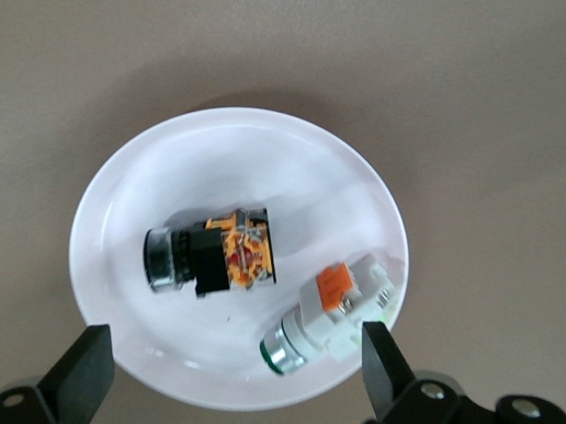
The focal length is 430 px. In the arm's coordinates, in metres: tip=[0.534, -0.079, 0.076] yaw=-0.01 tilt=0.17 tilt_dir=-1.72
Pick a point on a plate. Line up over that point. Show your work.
Plate: at (204, 163)
Going straight down, the gripper lands at: (245, 260)
Error right in the image ~ -0.022 m
Error up in the image ~ 0.046 m
Image right, in the arm's axes = (cos(yaw), sin(yaw)) = (cos(-0.01), sin(-0.01)) = (1.000, -0.010)
Image up, in the arm's axes = (-sin(yaw), cos(yaw)) = (0.010, 1.000)
Move = error right * image right + error up * image up = -0.022 * (1.000, -0.010) + 0.046 * (0.010, 1.000) = (-0.022, 0.046) m
Target = tip + move = (0.534, -0.079) + (-0.022, 0.046) = (0.512, -0.033) m
Length of the move = sqrt((-0.022)**2 + 0.046**2) = 0.051 m
Lined up to begin with (within 0.02 m)? 0.051 >= 0.02, so no
